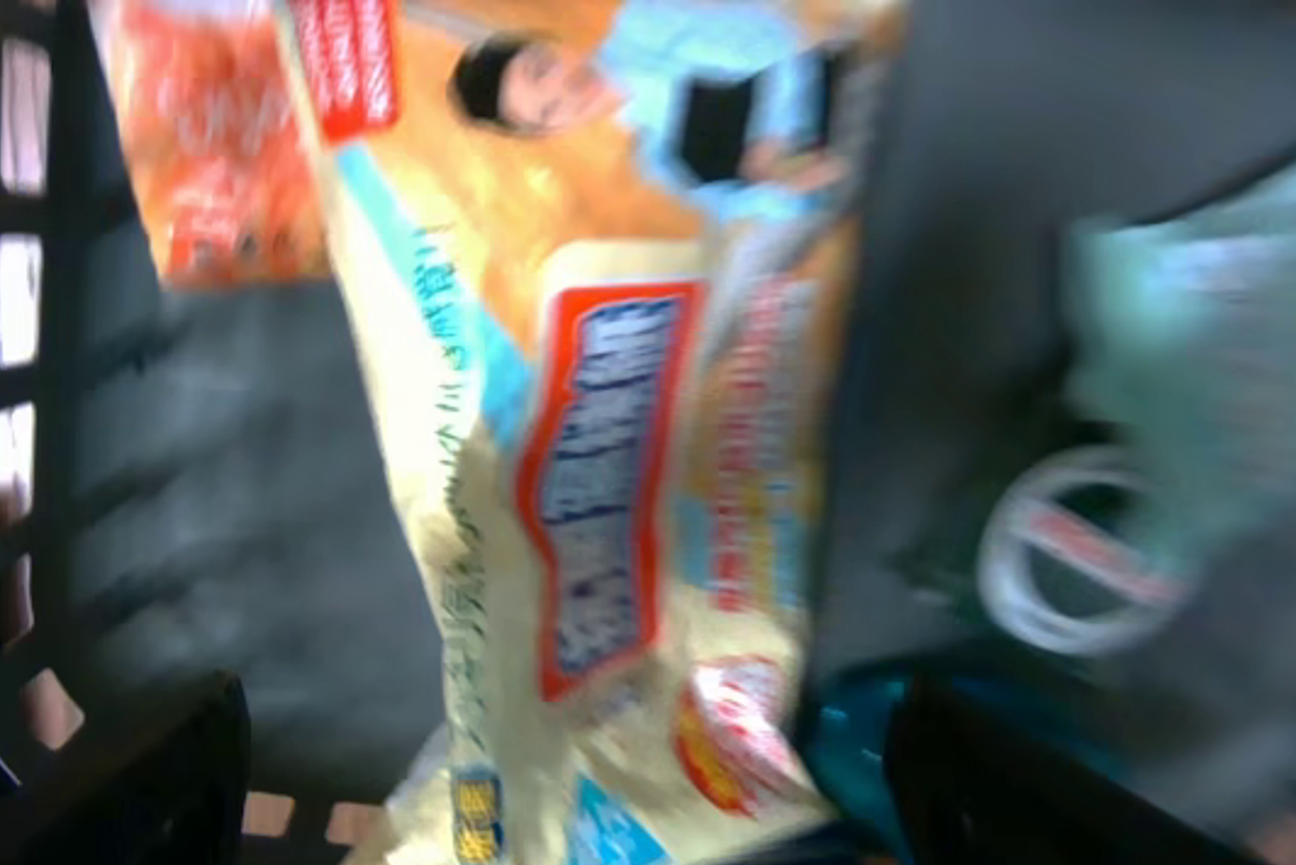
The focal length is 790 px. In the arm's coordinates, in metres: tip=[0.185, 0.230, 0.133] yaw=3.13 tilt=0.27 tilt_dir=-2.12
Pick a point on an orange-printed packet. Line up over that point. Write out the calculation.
Orange-printed packet: at (191, 62)
Where the gripper would land: (505, 476)
Gap right in the image ~ -0.060 m
Gap up in the image ~ 0.090 m
Image right, in the arm's axes = (cos(yaw), sin(yaw)) = (cos(3.13), sin(3.13)) = (-1.000, 0.012)
Image up, in the arm's axes = (-sin(yaw), cos(yaw)) = (-0.012, -1.000)
Move = gap right * image right + gap up * image up = -0.060 * (-1.000, 0.012) + 0.090 * (-0.012, -1.000) = (0.059, -0.091) m
Goal = tip + move = (0.185, 0.230) + (0.059, -0.091) = (0.244, 0.139) m
Length of the move = sqrt(0.059**2 + (-0.091)**2) = 0.108 m
Lined up already (within 0.02 m)? 0.108 >= 0.02, so no
